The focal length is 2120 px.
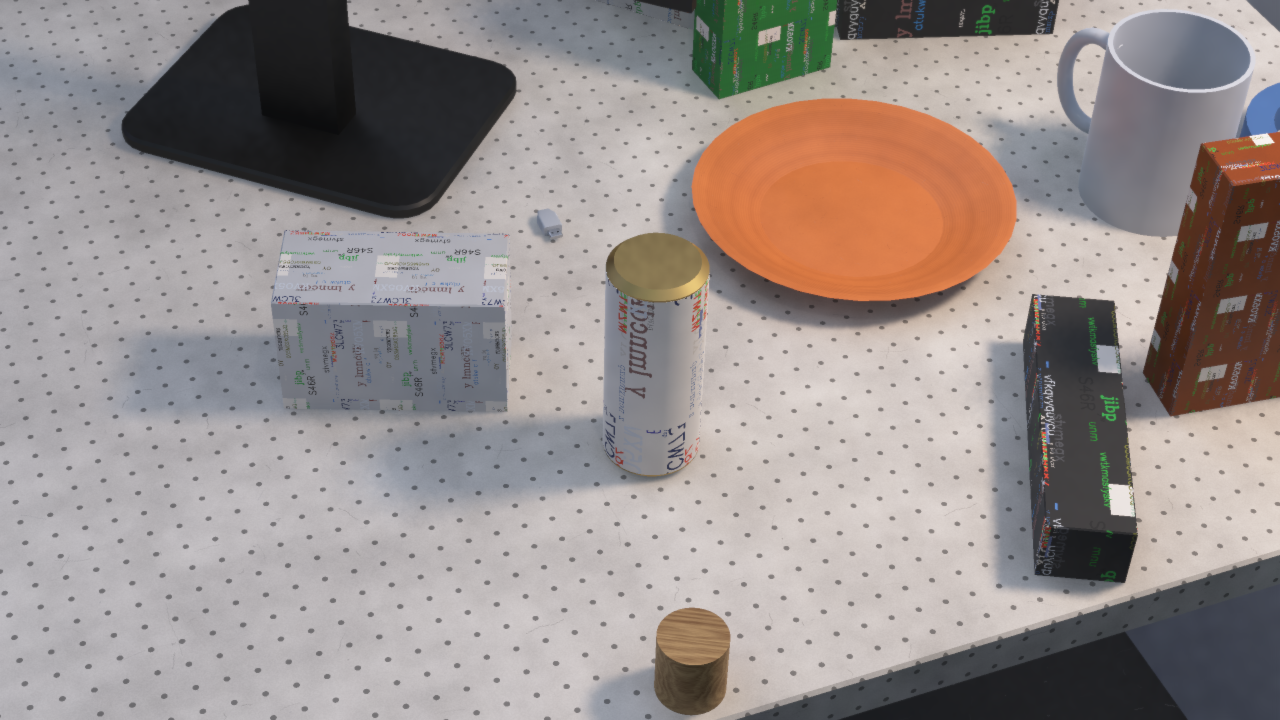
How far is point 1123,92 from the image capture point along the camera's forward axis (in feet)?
4.139

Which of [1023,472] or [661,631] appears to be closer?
[661,631]

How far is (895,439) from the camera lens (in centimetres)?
117.6

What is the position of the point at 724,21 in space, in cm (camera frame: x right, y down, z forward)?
(5.4, -21.8, 136.4)

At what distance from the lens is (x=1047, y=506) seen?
108.8cm

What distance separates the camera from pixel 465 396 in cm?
117.5

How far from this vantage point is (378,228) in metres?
1.300

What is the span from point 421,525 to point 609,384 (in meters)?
0.124

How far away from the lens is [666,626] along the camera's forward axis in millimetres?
1023

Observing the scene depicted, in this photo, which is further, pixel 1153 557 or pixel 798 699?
pixel 1153 557

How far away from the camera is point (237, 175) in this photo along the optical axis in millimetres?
1329

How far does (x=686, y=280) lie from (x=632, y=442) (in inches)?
4.32

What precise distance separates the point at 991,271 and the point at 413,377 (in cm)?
36.3

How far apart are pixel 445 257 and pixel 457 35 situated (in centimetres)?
34.0

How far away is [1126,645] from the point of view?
2285 millimetres

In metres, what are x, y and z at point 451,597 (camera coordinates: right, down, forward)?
(-0.096, 0.122, 1.084)

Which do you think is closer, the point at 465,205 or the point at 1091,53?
the point at 465,205
